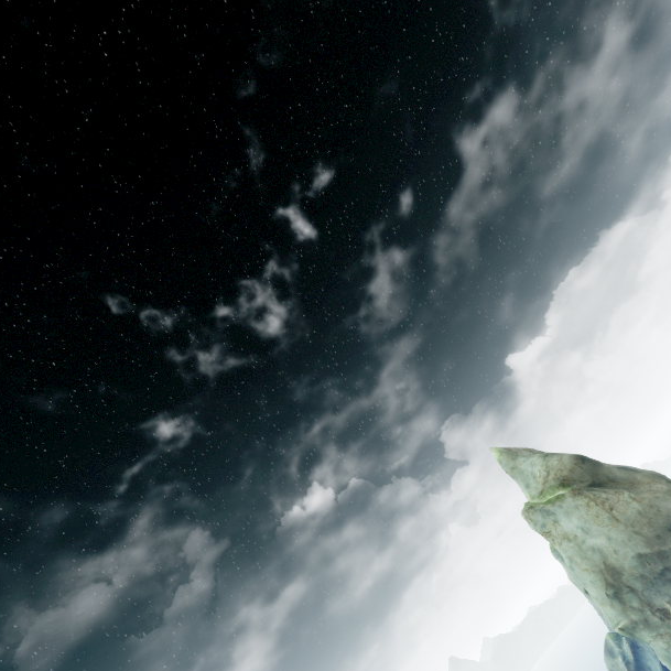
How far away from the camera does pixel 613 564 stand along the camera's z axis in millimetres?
29561

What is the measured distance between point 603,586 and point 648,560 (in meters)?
4.21

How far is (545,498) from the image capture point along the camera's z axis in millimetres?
35229

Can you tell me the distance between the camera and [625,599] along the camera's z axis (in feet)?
93.4

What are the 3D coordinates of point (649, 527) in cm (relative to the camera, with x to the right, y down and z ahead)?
(2697, 1624, 2916)

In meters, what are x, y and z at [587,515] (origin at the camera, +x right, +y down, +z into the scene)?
(23.93, 16.70, 32.03)

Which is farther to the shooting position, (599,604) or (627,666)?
(627,666)

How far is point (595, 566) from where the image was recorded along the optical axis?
98.5 ft

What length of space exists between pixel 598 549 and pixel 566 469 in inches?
276

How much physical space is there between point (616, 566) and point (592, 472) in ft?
26.7

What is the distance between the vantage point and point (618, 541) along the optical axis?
2972 cm

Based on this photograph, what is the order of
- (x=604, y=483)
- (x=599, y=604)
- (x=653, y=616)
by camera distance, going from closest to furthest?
(x=653, y=616) < (x=599, y=604) < (x=604, y=483)

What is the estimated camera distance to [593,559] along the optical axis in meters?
30.4

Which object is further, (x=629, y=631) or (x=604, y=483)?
(x=604, y=483)

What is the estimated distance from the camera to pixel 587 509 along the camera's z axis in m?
32.2

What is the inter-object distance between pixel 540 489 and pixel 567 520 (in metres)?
3.56

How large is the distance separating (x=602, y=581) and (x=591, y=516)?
4936mm

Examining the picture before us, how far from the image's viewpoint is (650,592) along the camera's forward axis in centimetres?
2775

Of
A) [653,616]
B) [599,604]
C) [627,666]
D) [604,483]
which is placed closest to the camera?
[653,616]

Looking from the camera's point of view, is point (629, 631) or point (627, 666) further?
point (627, 666)

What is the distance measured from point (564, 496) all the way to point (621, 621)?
31.1 feet

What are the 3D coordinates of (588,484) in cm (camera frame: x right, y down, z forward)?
(2552, 1473, 3402)

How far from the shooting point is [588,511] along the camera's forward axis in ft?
105
